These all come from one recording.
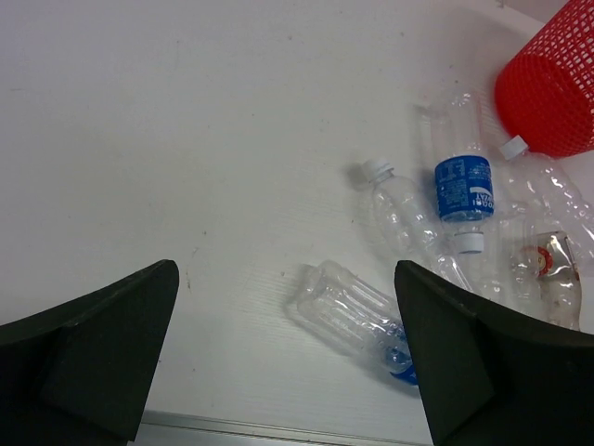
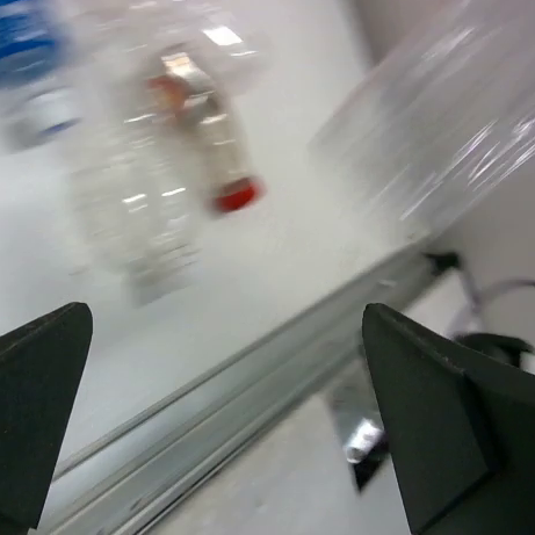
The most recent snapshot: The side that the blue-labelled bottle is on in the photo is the left.
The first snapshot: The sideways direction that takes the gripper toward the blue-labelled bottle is right.
